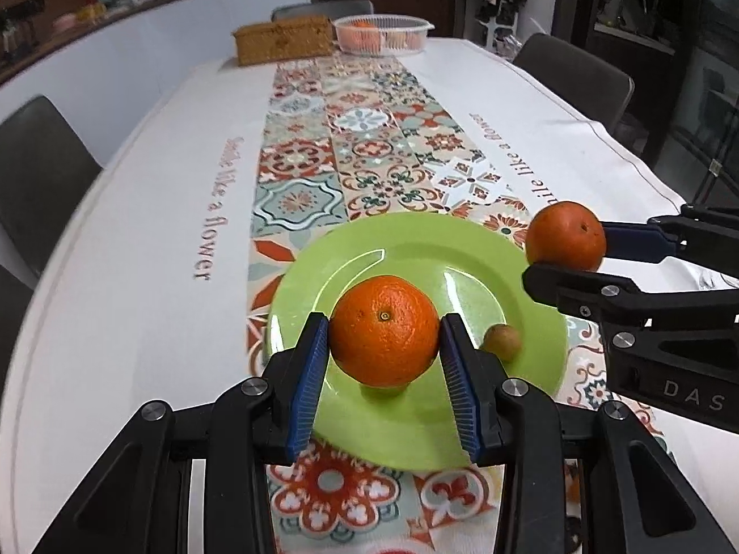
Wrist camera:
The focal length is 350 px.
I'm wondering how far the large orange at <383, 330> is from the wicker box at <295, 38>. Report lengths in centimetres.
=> Close to 86.0 cm.
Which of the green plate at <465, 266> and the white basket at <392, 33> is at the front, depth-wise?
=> The green plate, I think.
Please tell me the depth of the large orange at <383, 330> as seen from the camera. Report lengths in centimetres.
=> Looks like 10.4 cm.
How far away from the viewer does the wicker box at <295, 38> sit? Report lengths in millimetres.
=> The depth is 755 mm.
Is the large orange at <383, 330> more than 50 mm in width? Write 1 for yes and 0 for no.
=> 0
